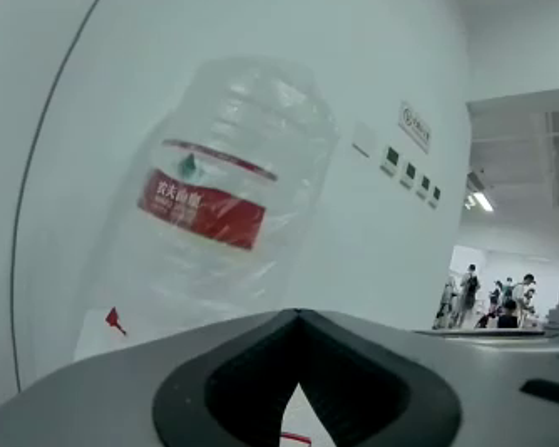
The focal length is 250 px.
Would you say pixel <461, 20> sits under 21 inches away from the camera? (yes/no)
No

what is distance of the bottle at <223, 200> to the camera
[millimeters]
280 millimeters

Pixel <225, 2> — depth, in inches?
17.0 inches

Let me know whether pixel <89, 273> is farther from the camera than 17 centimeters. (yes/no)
Yes

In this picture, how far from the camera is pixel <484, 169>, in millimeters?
3686 millimeters

